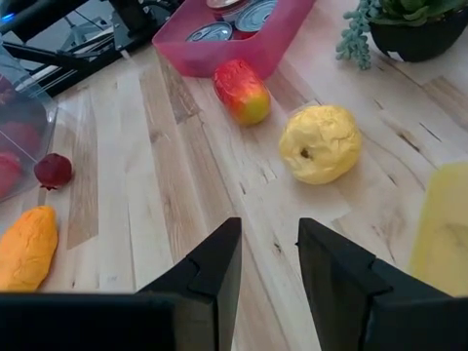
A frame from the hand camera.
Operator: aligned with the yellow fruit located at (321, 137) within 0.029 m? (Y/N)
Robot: N
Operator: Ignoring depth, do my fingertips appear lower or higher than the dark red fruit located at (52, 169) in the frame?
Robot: lower
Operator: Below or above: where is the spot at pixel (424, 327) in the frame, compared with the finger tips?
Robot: below
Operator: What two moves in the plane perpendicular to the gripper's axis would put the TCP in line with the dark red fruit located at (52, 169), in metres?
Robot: left 0.272, down 0.087
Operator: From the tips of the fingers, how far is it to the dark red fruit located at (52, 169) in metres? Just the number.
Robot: 0.427
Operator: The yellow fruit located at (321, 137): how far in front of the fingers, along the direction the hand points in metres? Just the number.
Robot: 0.161
